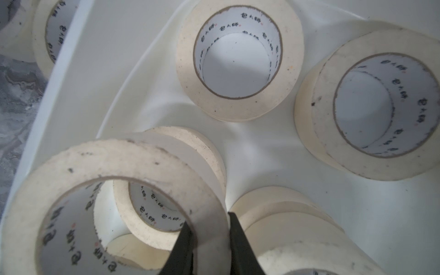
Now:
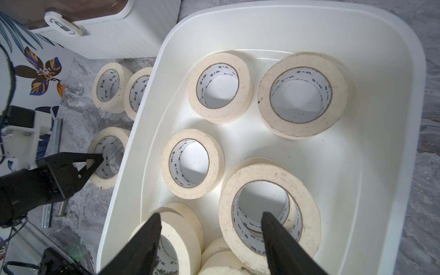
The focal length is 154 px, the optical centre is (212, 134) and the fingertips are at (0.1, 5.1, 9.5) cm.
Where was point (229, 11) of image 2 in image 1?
out of view
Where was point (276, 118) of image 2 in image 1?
[339, 140]
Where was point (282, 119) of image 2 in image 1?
[348, 143]
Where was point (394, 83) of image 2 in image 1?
out of view
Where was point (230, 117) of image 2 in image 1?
[251, 119]
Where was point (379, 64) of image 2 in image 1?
out of view
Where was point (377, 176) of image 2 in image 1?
out of view
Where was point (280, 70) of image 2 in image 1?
[364, 52]
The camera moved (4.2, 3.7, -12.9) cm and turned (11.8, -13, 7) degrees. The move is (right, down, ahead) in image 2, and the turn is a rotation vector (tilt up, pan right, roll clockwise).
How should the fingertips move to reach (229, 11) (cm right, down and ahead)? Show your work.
Match in image 1: out of view, so can't triangulate
Depth ≈ 23.3 cm
Right of the camera ≈ 2.5 cm
Down from the camera ≈ -17.4 cm
From the fingertips = (right, down, depth) - fingertips = (2.5, -17.4, 23.3) - (0.1, 5.1, 9.5) = (2.4, -22.5, 13.8) cm
Would the fingertips close on that exact spot? no
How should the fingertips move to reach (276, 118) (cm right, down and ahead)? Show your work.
Match in image 1: (339, 140)
Lens distortion: small
Corrected for the turn = (339, 140) rotated by (-11.8, 13, -7) degrees = (419, 156)
Shift in x = 419 - 276 = 143 px
Pixels from centre = 419 - 212 = 207 px
Depth = (focal length * move right - pixels from centre * move ahead) / shift = (154 * 4.2 - 207 * (-12.9)) / 143 = (646.8 - (-2670.3)) / 143 = 3317.1 / 143 = 23.2 cm
Right of the camera = (x - centre x) * depth / focal length = (276 - 212) * 23.2 / 154 = 9.6 cm
Down from the camera = (y - centre y) * depth / focal length = (118 - 134) * 23.2 / 154 = -2.4 cm
From the fingertips = (right, down, depth) - fingertips = (9.6, -2.4, 23.2) - (0.1, 5.1, 9.5) = (9.5, -7.5, 13.7) cm
Would the fingertips close on that exact spot? no
